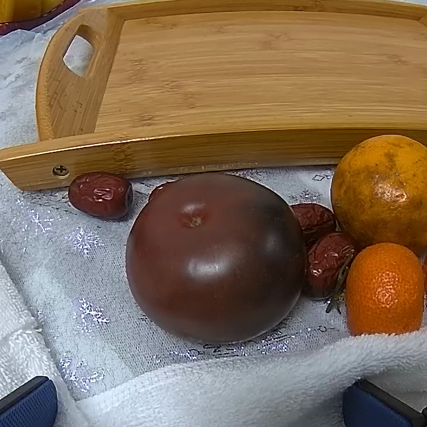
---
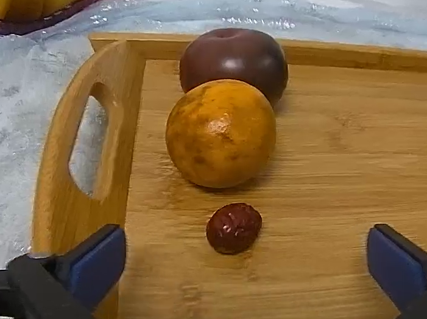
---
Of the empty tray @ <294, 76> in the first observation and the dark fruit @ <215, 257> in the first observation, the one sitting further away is the empty tray.
